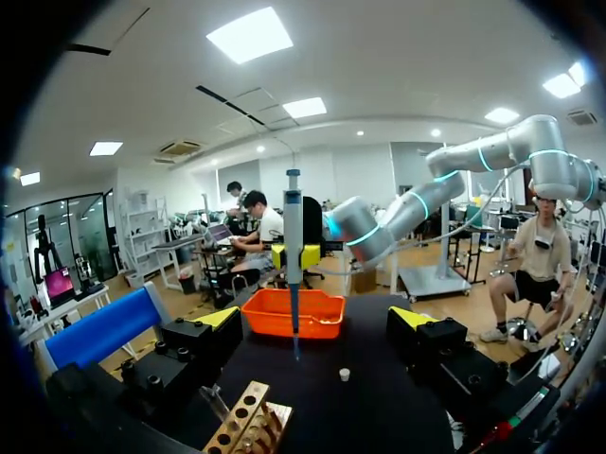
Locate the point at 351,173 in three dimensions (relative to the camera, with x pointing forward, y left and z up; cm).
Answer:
(503.1, -104.2, 164.7)

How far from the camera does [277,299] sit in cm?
66.1

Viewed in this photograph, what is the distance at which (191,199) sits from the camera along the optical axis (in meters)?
5.057

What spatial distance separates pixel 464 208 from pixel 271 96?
16.075 ft

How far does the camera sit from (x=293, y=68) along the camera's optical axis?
159.9cm

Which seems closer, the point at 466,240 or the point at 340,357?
the point at 340,357

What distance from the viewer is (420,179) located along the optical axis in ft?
15.573

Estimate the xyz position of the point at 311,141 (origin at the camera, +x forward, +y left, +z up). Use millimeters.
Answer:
(4396, 1, 2252)

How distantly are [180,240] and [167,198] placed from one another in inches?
87.96

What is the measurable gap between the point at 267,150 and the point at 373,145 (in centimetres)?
278.2

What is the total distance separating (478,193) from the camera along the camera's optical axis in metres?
4.184

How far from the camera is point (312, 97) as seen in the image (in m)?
2.401

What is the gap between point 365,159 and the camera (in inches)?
193.03

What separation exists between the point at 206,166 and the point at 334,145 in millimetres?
3698

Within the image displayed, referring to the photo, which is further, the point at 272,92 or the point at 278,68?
the point at 272,92

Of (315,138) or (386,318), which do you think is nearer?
(386,318)

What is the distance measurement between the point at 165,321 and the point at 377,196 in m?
5.289

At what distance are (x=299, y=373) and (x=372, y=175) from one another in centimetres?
521.1

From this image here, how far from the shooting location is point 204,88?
1.570 meters

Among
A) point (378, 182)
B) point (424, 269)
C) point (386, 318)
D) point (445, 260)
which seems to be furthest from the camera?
point (378, 182)

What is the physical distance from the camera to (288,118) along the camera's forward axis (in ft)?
10.184

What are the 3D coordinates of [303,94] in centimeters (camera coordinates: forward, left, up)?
(225.7, 11.7, 195.4)

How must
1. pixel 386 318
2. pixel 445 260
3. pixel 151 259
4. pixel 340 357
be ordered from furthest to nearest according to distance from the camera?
pixel 151 259
pixel 445 260
pixel 386 318
pixel 340 357
